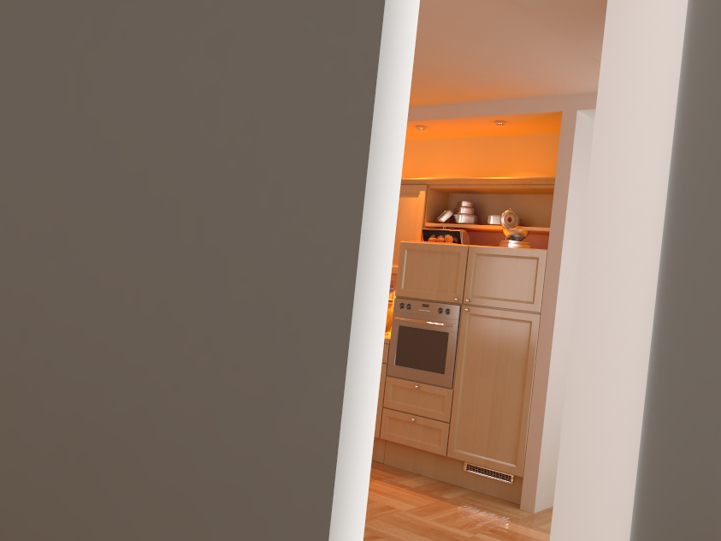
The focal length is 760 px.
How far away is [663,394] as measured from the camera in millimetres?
2404

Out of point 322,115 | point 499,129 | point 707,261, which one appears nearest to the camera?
point 322,115

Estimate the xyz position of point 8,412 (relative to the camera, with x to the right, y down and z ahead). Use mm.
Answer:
(-984, 395, 2099)

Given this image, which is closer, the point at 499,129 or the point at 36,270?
the point at 36,270

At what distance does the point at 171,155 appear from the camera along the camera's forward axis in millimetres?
1705

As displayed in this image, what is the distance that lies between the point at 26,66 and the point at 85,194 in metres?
0.53

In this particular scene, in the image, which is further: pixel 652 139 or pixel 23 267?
pixel 652 139

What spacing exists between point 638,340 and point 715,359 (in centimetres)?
73

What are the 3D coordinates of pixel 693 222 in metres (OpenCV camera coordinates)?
(1.09, -0.15, 2.50)

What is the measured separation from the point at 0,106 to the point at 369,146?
57.3 inches

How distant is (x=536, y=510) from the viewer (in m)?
4.89

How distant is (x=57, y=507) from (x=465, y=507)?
11.1ft

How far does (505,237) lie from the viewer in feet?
17.6

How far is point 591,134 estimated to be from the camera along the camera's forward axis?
16.7 ft

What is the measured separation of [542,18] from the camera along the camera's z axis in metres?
3.37

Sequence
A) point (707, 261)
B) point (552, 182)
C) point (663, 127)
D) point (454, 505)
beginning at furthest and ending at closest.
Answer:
point (552, 182), point (454, 505), point (707, 261), point (663, 127)

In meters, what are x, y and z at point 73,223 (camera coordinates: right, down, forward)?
(-0.74, -0.12, 1.95)

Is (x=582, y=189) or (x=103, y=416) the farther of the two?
(x=582, y=189)

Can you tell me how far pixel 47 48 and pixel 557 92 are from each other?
3.56 meters

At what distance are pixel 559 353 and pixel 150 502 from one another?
3.76 metres

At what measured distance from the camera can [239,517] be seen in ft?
4.84

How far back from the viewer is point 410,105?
223 inches

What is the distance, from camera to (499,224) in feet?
18.4
